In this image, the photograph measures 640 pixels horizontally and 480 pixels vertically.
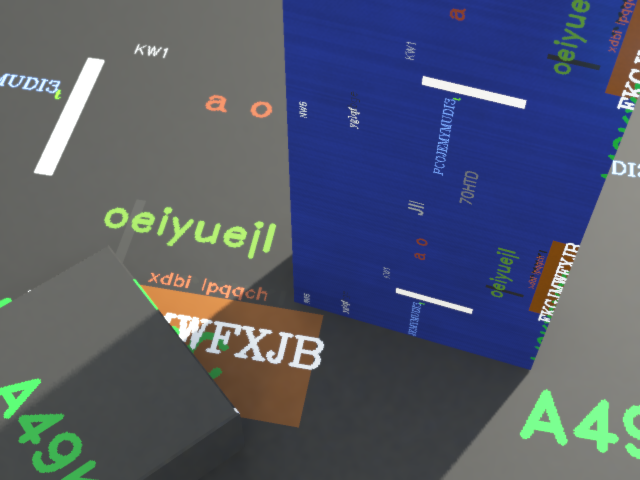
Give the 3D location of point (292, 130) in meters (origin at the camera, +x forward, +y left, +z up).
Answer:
(0.274, 0.008, 0.032)

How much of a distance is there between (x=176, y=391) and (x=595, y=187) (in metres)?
0.144

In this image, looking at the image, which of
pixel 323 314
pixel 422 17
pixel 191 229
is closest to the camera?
pixel 422 17

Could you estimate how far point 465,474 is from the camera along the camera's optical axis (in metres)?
0.315

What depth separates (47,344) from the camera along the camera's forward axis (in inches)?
12.26

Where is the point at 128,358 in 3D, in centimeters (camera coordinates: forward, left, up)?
(30.8, 6.3, -3.9)

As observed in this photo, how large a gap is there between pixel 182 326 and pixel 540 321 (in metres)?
0.129

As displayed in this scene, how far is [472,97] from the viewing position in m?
0.241

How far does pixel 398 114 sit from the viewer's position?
0.255 meters

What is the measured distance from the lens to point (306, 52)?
24.7 centimetres

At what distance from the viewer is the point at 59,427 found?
0.966ft

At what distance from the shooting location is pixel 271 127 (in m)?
0.404

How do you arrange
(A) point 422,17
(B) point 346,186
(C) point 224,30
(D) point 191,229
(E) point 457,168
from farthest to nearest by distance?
(C) point 224,30, (D) point 191,229, (B) point 346,186, (E) point 457,168, (A) point 422,17

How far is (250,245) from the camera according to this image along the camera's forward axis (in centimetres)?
36.8

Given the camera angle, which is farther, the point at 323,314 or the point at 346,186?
the point at 323,314

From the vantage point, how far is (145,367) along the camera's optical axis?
0.307 metres

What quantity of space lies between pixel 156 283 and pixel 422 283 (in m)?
0.106

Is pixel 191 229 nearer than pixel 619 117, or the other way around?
pixel 619 117

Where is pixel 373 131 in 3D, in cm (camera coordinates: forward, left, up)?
(26.3, -1.5, 3.0)

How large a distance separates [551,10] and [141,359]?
172 mm

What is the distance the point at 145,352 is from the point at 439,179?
0.114 meters

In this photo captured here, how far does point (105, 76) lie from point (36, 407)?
0.580 feet

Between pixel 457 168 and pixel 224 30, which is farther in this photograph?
pixel 224 30
